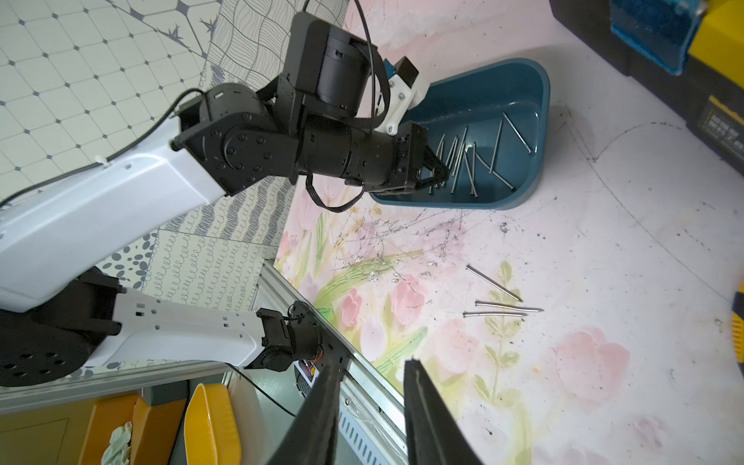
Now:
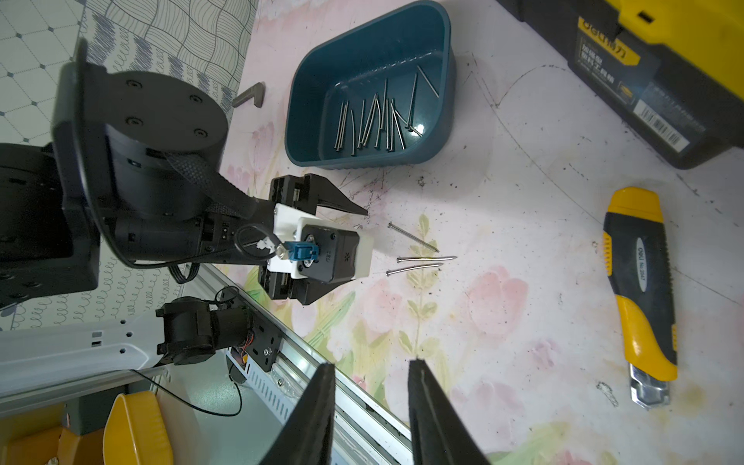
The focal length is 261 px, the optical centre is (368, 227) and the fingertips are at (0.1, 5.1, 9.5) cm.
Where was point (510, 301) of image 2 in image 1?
[606, 367]
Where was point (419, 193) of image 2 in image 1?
[501, 238]
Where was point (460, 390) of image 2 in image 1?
[544, 449]
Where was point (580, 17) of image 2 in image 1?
[713, 95]
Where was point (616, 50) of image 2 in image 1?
out of view
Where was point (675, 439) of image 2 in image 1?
out of view
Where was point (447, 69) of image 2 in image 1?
[545, 125]
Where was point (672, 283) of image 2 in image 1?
out of view
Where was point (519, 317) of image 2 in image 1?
[618, 386]
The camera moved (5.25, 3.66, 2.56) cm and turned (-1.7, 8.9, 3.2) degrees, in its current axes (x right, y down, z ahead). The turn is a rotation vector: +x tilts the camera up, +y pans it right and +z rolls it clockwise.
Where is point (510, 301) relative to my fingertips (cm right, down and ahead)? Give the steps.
In image 1: (606, 367)
Lens distortion: small
Without the rotation = (606, 367) rotated by (1.7, -8.9, -3.2) degrees = (544, 331)
Parallax in x = 544 - 510 = 34 px
Pixels from centre = 544 - 368 = 176 px
Depth = (focal length * move right - pixels from centre * move ahead) / parallax = (261 * 5.25 - 176 * 2.56) / 34 = (1370.25 - 450.56) / 34 = 919.69 / 34 = 27.0 cm
Right of the camera: about 14.7 cm
Down from the camera: about 7.2 cm
From the fingertips = (right, down, depth) - fingertips = (14.7, 7.2, 27.0) - (0.1, 5.1, 9.5) = (14.6, 2.1, 17.5) cm
Would the fingertips close on that exact spot? no
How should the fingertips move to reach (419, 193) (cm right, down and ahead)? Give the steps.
In image 1: (501, 238)
Lens distortion: small
Without the rotation = (501, 238) rotated by (1.7, -8.9, -3.2) degrees = (453, 224)
Parallax in x = 453 - 419 = 34 px
Pixels from centre = 453 - 368 = 85 px
Depth = (focal length * move right - pixels from centre * move ahead) / parallax = (261 * 5.25 - 85 * 2.56) / 34 = (1370.25 - 217.6) / 34 = 1152.65 / 34 = 33.9 cm
Right of the camera: about 6.6 cm
Down from the camera: about -4.1 cm
From the fingertips = (right, down, depth) - fingertips = (6.6, -4.1, 33.9) - (0.1, 5.1, 9.5) = (6.5, -9.2, 24.4) cm
Would the fingertips close on that exact spot? no
